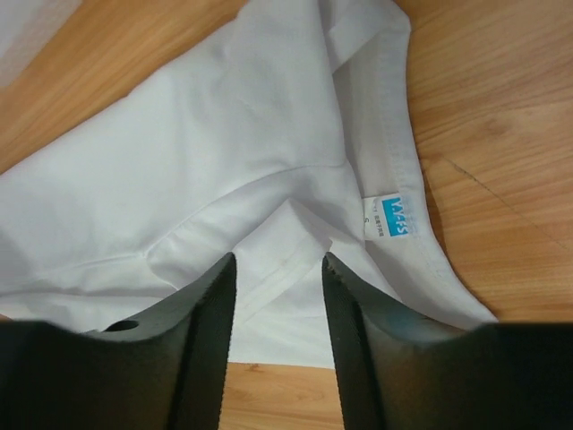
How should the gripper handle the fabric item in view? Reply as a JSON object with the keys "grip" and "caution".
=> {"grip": "pinch a raised fold or an edge between the fingers", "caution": "lift slowly so it doesn't slip or snag"}
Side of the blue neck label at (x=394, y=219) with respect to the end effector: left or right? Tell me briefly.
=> Easy: right.
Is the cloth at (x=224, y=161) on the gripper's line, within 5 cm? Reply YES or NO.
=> YES
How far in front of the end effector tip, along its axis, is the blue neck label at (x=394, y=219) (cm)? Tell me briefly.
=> Looks like 4.0 cm.
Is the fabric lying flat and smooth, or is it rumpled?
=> Rumpled, with loose folds
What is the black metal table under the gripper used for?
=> The surface under the gripper isn't black metal; it's brown and looks like wood.
